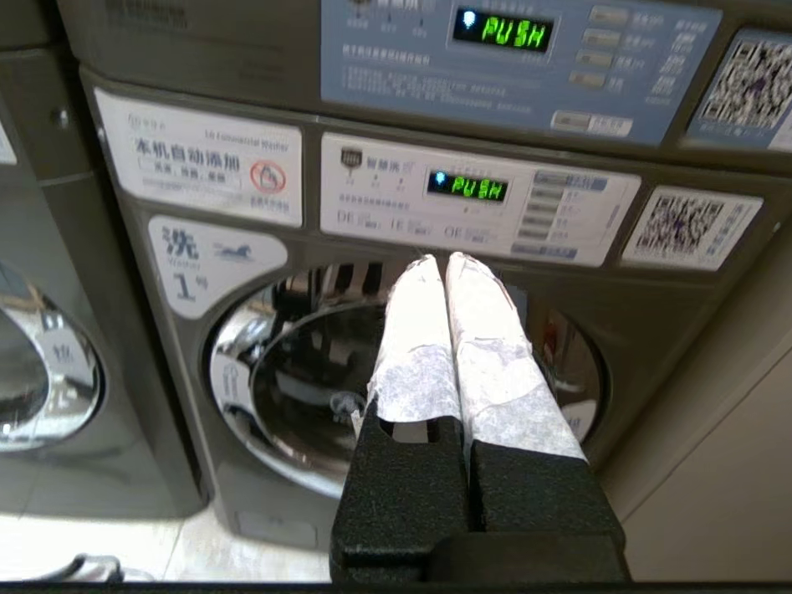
Determine the vector, in cm, from the camera's origin to the label, with components along x right, y down, z forward.
Answer: (-17.3, -12.1, 49.9)
